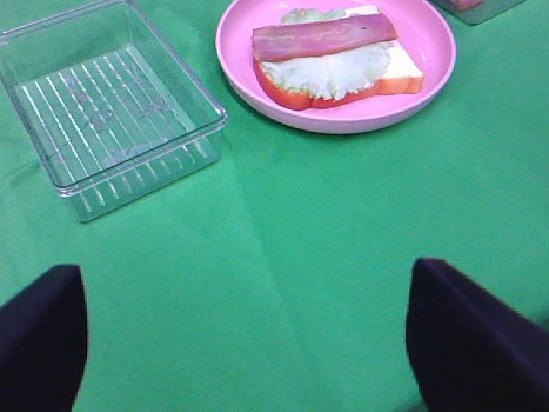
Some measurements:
Prompt: Determine the physical width of the sandwich near x=339, y=57.
1: 24.8 cm
2: 13.0 cm
3: 6.9 cm
Response: 2

Prompt: How far apart are the container near x=120, y=119 and the sandwich near x=339, y=57 in real space, point to point?
1: 29.7 cm
2: 19.7 cm
Response: 2

Prompt: What length does the thin pinkish-red bacon strip have?
1: 6.2 cm
2: 12.6 cm
Response: 2

